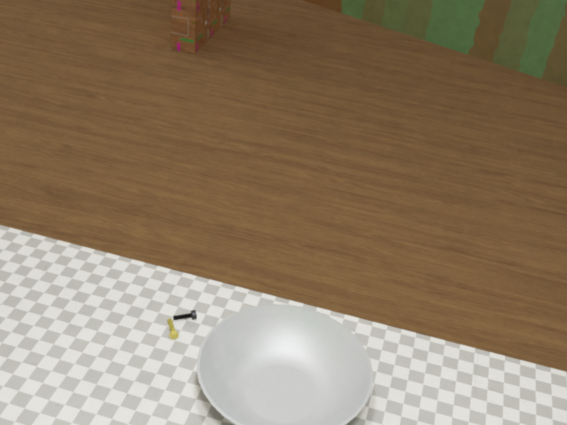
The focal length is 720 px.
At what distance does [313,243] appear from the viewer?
2.151 metres

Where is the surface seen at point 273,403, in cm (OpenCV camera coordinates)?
(-1.1, 19.8, 75.1)

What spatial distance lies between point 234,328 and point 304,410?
4.60 inches

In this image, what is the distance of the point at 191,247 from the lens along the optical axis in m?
2.080

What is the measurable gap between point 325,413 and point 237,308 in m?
0.182

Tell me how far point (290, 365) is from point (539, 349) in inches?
50.24

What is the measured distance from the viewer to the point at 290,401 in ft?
2.476

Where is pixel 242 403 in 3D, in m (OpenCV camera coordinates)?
(-0.042, 0.198, 0.745)

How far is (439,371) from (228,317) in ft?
0.804

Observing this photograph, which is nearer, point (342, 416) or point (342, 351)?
point (342, 416)

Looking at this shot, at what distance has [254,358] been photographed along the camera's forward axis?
2.605 feet

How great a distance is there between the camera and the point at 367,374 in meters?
0.743

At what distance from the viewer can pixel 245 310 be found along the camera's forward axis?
0.797m

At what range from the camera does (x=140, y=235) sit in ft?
6.903

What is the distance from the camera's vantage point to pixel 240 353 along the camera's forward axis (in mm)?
789

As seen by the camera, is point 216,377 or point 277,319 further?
point 277,319

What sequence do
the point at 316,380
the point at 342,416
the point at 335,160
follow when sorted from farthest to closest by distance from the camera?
the point at 335,160, the point at 316,380, the point at 342,416

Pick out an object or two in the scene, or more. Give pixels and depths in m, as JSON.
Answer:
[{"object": "bowl", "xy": [284, 372], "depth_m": 0.786}]
